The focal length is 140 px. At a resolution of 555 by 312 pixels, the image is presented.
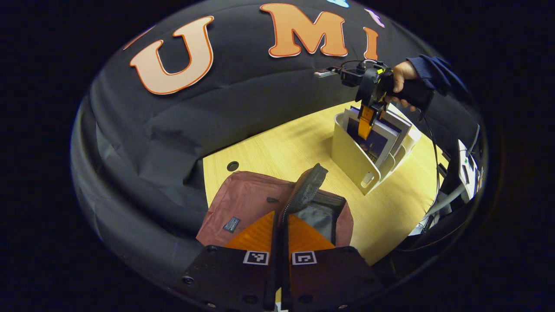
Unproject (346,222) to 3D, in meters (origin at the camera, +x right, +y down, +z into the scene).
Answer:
(0.190, 0.198, 0.313)

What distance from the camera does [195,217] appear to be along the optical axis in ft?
1.515

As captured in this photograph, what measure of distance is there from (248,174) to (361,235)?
16.84 inches

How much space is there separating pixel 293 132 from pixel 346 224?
0.499m

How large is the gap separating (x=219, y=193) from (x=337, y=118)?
1.493 feet

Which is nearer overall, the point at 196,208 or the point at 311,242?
the point at 311,242

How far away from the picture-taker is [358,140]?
355 mm

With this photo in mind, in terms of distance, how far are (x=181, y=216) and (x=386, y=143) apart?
736 millimetres

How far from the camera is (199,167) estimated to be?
1.989ft

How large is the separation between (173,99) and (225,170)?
391mm

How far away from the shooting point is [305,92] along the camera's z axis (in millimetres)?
549

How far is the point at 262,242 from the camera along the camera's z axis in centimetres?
8.5

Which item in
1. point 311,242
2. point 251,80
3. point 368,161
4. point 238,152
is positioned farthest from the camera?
point 238,152

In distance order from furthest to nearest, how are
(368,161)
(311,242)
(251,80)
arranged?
1. (251,80)
2. (368,161)
3. (311,242)

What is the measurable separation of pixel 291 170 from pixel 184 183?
0.447 metres

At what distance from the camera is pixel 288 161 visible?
544 mm

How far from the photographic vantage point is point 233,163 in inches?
23.01

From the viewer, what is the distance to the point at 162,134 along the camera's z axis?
0.404 m

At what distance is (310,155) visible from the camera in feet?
1.796

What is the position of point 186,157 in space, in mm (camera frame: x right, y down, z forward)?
(-413, -9, 532)

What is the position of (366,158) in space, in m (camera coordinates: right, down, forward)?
(0.239, -0.004, 0.320)

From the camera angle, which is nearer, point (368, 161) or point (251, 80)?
point (368, 161)

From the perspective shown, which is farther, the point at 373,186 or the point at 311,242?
the point at 373,186
